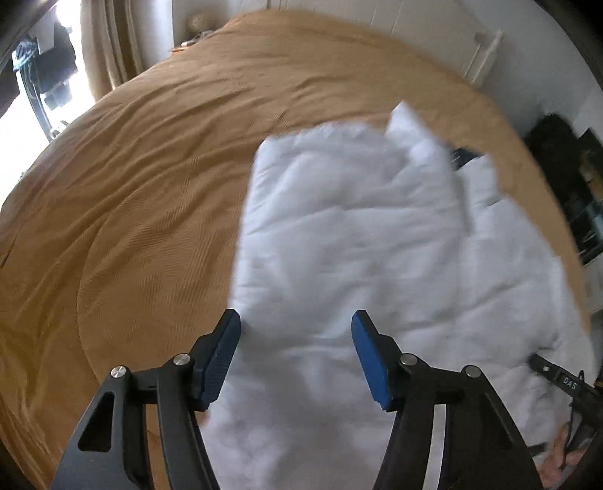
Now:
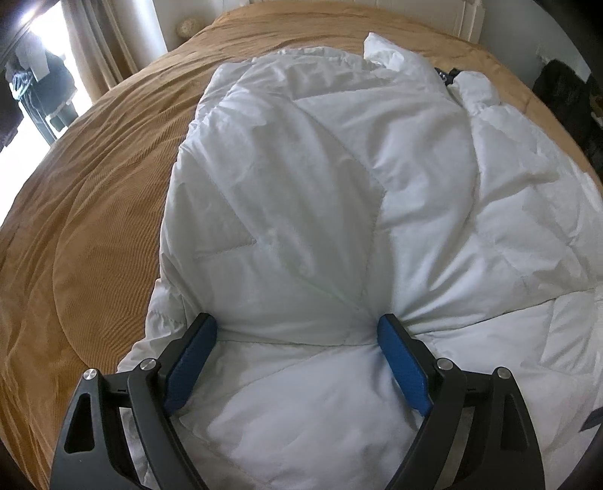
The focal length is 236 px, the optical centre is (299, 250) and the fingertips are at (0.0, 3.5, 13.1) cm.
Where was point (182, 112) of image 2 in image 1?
[214, 168]
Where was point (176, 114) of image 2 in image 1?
[206, 169]
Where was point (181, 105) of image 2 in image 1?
[211, 158]
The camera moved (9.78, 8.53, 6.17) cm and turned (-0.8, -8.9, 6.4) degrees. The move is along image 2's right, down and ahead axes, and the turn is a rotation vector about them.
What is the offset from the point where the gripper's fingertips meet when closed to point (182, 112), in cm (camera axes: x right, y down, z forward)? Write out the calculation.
Same point in image 1: (214, 168)
Lens distortion: too large to triangulate
Depth by eye ≈ 20.5 cm
Right of the camera ≈ -13.0 cm
Down from the camera ≈ -15.4 cm
Offset = (right, down, depth) − fingertips = (-13.0, -15.4, 20.5) − (0.0, 3.5, 13.1) = (-13.0, -18.9, 7.4) cm
Between the fingers? no
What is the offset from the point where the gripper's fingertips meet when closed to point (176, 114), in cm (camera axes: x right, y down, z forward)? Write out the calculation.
Same point in image 1: (206, 169)
Lens distortion: too large to triangulate
Depth by eye ≈ 20.4 cm
Right of the camera ≈ -13.7 cm
Down from the camera ≈ -15.2 cm
Offset = (right, down, depth) − fingertips = (-13.7, -15.2, 20.4) − (0.0, 3.5, 13.1) = (-13.7, -18.7, 7.3) cm
Between the fingers? no
